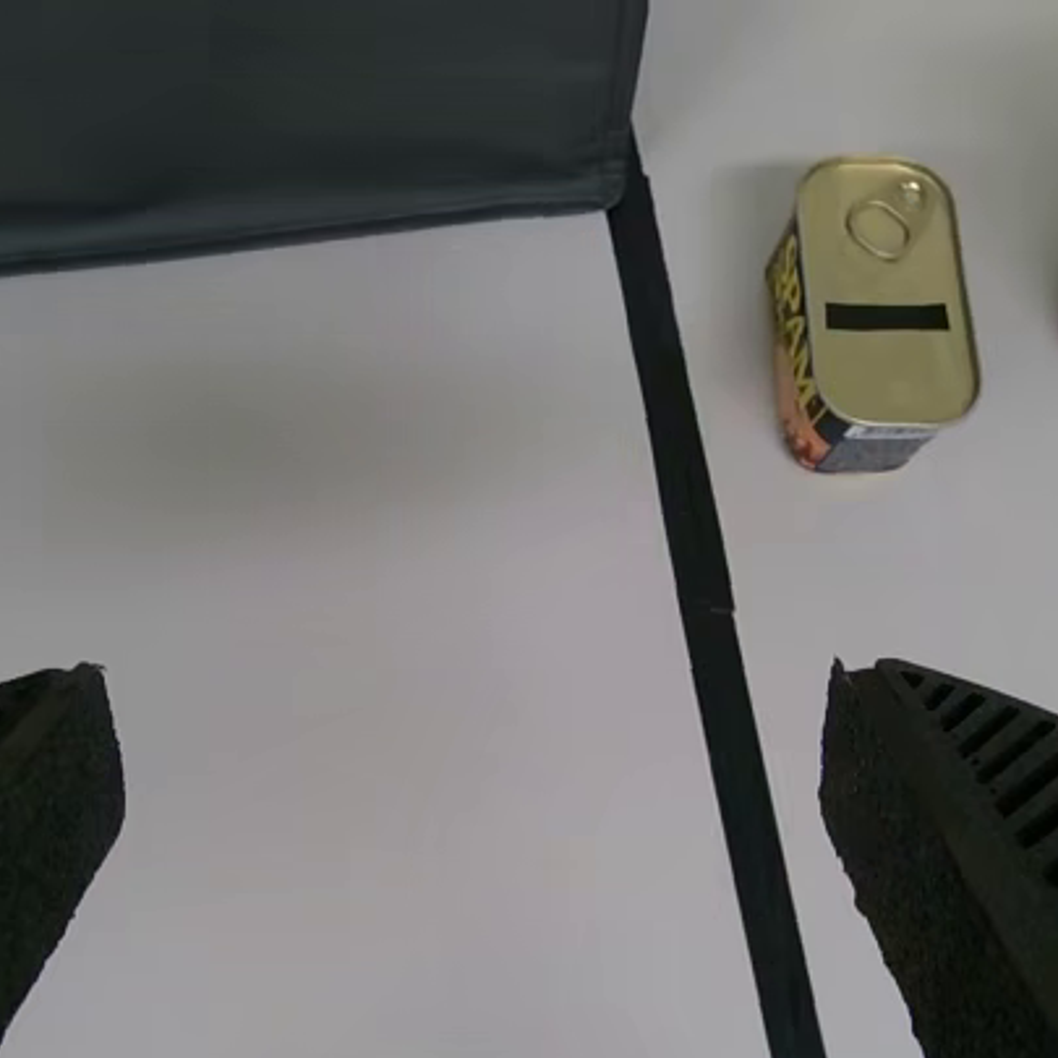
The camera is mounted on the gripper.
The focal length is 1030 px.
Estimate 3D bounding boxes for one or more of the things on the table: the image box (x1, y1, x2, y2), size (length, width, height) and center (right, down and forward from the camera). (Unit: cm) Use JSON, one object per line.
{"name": "rectangular tin can", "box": [765, 157, 980, 473], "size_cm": [10.2, 6.0, 4.9], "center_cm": [11.7, -7.1, 37.2]}

